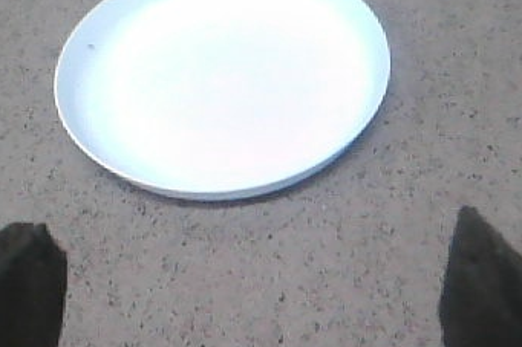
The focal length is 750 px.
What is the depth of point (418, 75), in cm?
42.2
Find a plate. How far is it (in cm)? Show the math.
Position in the image: (221, 77)
Endpoints: (55, 78), (388, 78)
Size in pixels = 388 - 55 = 333 px
Actual size ~ 18.2 cm
Depth = focal length * actual size / size in pixels = 750 * 18.2 / 333 = 41.0 cm
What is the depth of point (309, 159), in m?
0.384
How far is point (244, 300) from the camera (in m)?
0.334
